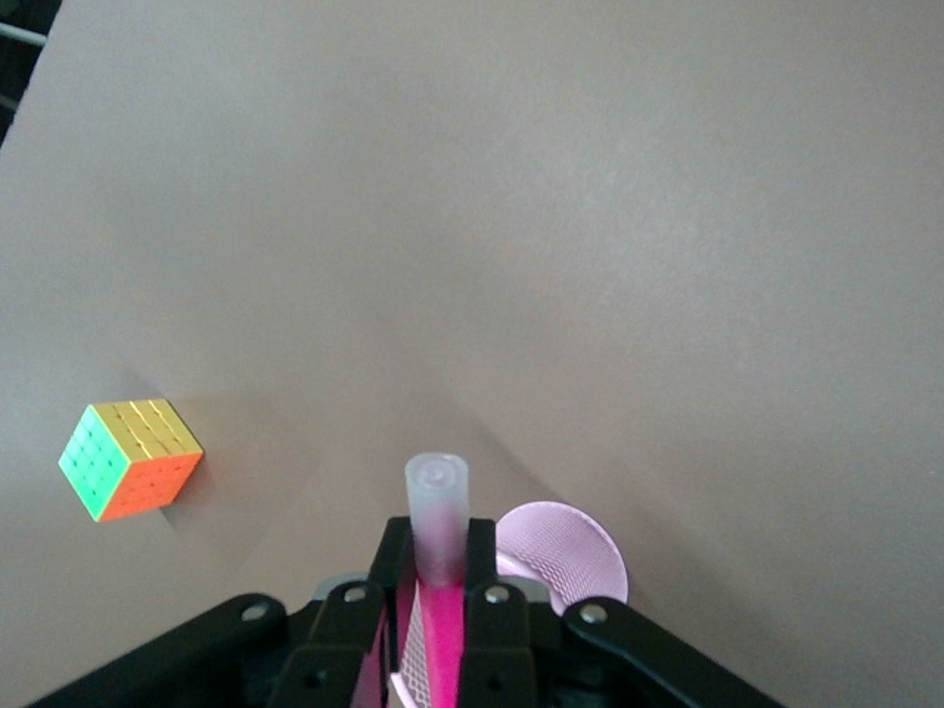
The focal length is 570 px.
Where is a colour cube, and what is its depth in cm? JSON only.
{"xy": [132, 459], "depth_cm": 38.0}
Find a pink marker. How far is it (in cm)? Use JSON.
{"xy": [438, 614], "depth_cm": 15.8}
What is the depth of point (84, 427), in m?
0.40
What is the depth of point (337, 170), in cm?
37.4
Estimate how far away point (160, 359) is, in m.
0.45
